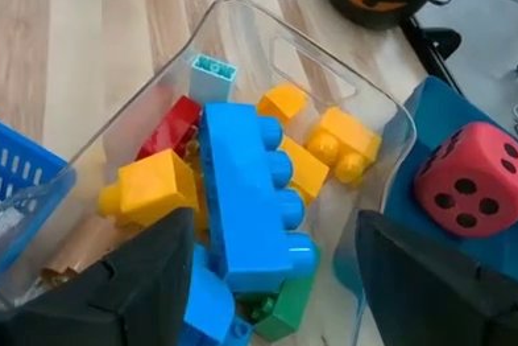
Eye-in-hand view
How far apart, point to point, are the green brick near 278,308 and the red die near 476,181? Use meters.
Roughly 0.228 m in a straight line.
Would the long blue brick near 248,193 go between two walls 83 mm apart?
Yes
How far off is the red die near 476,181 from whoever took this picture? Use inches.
Roughly 14.7 in from the viewpoint.
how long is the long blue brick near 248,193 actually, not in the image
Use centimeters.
It's about 12.9 cm long.
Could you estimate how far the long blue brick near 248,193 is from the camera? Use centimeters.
26.5 cm from the camera.
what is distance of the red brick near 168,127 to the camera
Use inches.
It's 11.8 in away.
